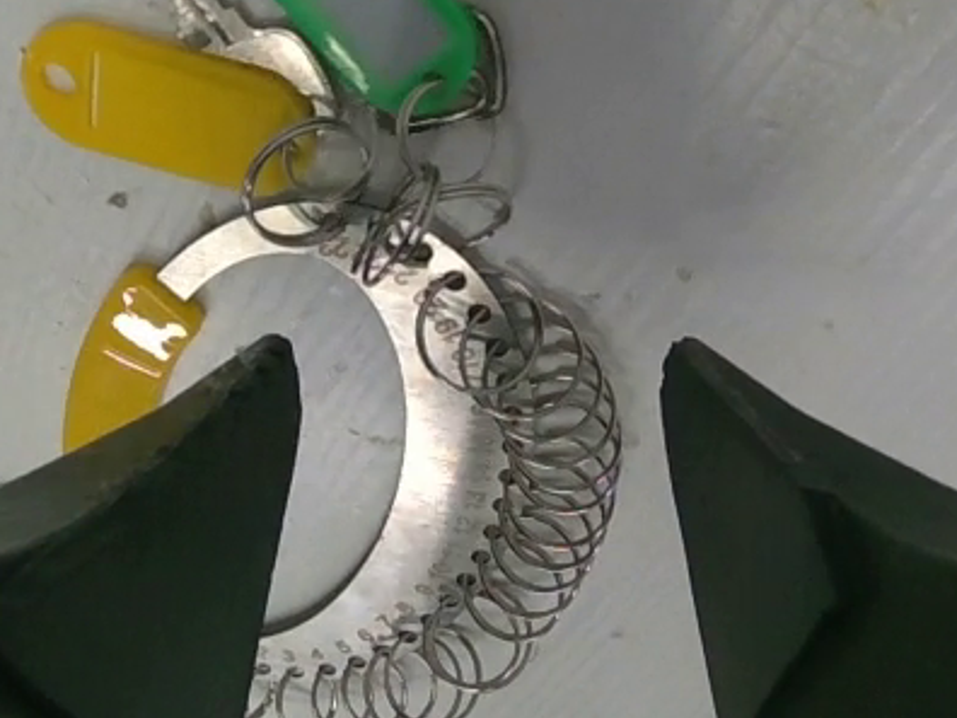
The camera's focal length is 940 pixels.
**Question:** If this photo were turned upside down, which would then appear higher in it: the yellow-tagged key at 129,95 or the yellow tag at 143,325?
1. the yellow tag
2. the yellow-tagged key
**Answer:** 1. the yellow tag

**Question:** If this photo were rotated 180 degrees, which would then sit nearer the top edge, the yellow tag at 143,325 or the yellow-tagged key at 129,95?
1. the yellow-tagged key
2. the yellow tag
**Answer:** 2. the yellow tag

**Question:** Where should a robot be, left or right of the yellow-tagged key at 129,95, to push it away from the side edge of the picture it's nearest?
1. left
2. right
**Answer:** 1. left

